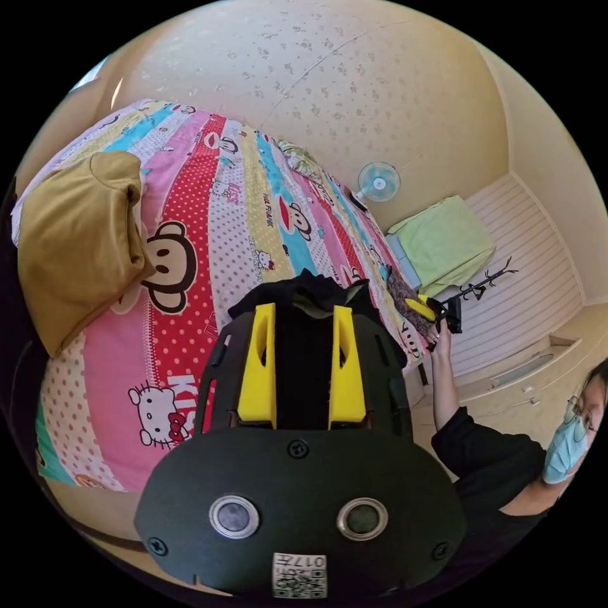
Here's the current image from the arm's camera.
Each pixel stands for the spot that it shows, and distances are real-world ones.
[request] What's the distance between point [187, 392] and point [287, 276]? Reply in plain English.
[reply] The distance from point [187, 392] to point [287, 276] is 315 mm.
[request] distance from camera to point [361, 202]? Reply in plain English.
[reply] In this image, the depth of point [361, 202] is roughly 1311 mm.
[request] Range to point [177, 177]? Reply in plain English.
[reply] In this image, the depth of point [177, 177] is roughly 303 mm.
[request] Is point [187, 392] more remote from the camera than point [287, 276]?
[reply] No.
[request] Determine the distance from point [177, 177] to point [430, 434]. Reply in plain English.
[reply] The straight-line distance between point [177, 177] and point [430, 434] is 1820 mm.
[request] Check if point [420, 249] is closer to camera than point [301, 230].
[reply] No.
